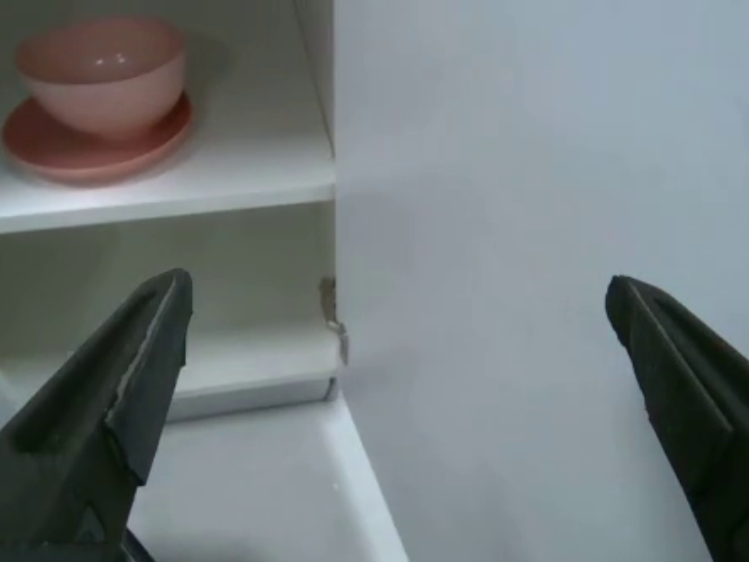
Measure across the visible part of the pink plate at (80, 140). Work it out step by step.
True size ≈ 16.0 cm
Endpoints: (4, 143), (183, 137)
Size in pixels = √((183 − 4)² + (143 − 137)²) = 179 px
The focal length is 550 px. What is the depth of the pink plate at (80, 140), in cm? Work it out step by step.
Distance from the camera = focal length × true size / size in pixels = 550 × 16.0 / 179 = 49.2 cm
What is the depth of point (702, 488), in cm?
9.0
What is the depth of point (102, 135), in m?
0.499
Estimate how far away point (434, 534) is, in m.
0.489
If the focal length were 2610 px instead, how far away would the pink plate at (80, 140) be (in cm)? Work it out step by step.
Distance from the camera = focal length × true size / size in pixels = 2610 × 16.0 / 179 = 233.3 cm
